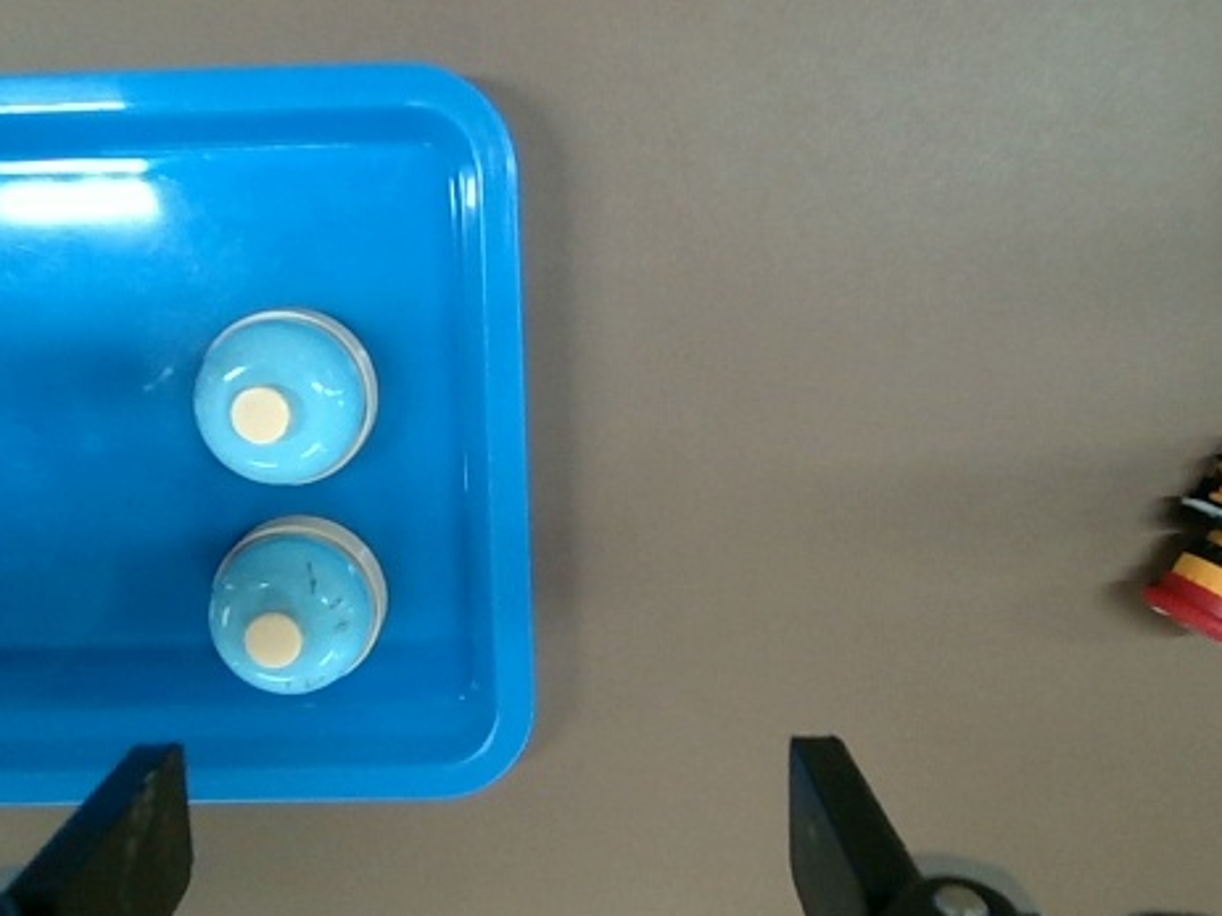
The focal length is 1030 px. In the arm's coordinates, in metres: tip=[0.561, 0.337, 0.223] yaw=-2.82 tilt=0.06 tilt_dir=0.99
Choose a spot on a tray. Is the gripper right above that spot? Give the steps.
Tray: pixel (30, 249)
Spot straight below the gripper: (547, 454)
Gap right in the picture ~ -0.190 m
Gap up in the picture ~ 0.079 m
Picture right, in the arm's axes = (cos(yaw), sin(yaw)) = (cos(-2.82), sin(-2.82)) = (-0.949, -0.316)
Picture up, in the arm's axes = (-sin(yaw), cos(yaw)) = (0.316, -0.949)
Move = gap right * picture right + gap up * picture up = -0.190 * (-0.949, -0.316) + 0.079 * (0.316, -0.949) = (0.205, -0.015) m
Target = tip + move = (0.561, 0.337) + (0.205, -0.015) = (0.766, 0.322) m
Distance to move = sqrt(0.205**2 + (-0.015)**2) = 0.206 m
Lined up (within 0.02 m)? 0.206 >= 0.02, so no
